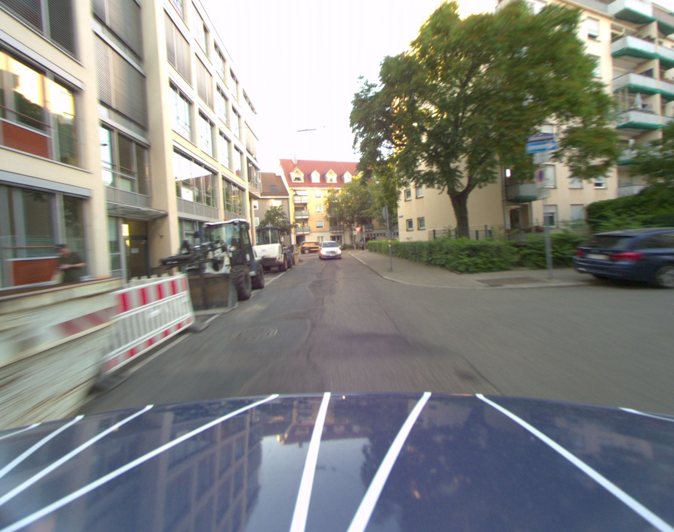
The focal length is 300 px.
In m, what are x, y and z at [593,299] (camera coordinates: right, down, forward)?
(6.13, 0.77, 7.35)

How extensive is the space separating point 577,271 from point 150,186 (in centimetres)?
1648

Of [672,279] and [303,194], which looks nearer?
[672,279]

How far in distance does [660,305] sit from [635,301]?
0.48 m

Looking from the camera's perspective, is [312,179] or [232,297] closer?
[232,297]

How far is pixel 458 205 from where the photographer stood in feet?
55.6

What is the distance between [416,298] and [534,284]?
3991mm

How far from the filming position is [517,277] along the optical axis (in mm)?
10319

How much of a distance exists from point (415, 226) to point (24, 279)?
24691mm

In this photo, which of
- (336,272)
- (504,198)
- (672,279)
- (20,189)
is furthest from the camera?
(504,198)

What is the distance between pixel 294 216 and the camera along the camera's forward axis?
175 ft

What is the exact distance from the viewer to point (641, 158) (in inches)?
614

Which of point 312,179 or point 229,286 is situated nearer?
point 229,286

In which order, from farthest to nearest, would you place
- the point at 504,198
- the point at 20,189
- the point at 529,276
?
1. the point at 504,198
2. the point at 529,276
3. the point at 20,189

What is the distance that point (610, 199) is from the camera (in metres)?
21.1

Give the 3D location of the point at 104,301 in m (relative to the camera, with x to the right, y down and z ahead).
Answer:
(-2.41, 0.36, 3.02)

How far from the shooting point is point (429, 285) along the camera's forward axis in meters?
10.3

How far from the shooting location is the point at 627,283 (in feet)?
24.2

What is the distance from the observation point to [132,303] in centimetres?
414

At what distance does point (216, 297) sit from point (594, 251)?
1004 cm

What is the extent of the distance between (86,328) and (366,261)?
18103 millimetres

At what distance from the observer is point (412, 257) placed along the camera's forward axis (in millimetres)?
17162

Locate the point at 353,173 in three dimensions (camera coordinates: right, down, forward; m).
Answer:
(3.45, -19.28, 60.41)
